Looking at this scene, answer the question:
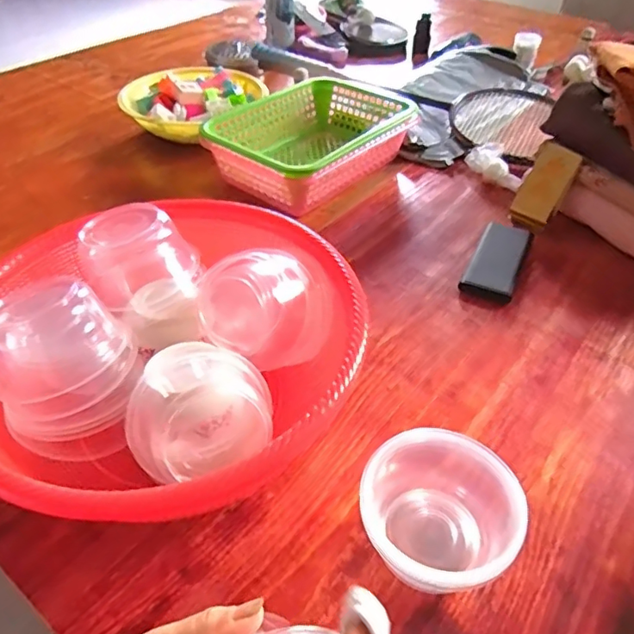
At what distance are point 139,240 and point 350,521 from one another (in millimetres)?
315

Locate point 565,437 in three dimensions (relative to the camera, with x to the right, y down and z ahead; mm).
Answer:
(235, 114, 512)

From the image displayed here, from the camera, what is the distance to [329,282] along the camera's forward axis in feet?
1.730

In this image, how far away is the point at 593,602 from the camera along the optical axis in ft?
1.340

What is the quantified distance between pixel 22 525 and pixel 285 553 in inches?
8.81

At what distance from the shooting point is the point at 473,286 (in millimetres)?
662

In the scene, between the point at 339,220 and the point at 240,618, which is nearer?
the point at 240,618

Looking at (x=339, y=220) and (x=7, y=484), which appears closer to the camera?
(x=7, y=484)

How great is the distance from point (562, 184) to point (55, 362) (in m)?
0.656

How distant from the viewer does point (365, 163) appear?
83.5 cm

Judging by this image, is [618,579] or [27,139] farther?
[27,139]

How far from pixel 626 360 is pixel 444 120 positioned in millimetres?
579

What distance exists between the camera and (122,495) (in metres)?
0.341

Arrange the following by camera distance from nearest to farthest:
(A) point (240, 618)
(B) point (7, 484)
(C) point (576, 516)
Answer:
1. (A) point (240, 618)
2. (B) point (7, 484)
3. (C) point (576, 516)

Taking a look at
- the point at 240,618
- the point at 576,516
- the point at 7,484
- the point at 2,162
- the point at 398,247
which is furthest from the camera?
the point at 2,162

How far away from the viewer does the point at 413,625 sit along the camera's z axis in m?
0.395

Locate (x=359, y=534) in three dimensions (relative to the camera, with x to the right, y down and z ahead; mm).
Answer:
(35, 179, 446)

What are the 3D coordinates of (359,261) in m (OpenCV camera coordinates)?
(0.056, -0.073, 0.713)

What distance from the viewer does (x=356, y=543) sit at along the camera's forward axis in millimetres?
441

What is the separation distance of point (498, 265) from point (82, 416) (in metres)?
0.498

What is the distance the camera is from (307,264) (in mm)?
545

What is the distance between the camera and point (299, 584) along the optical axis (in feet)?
1.351

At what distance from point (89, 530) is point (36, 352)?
0.151 m
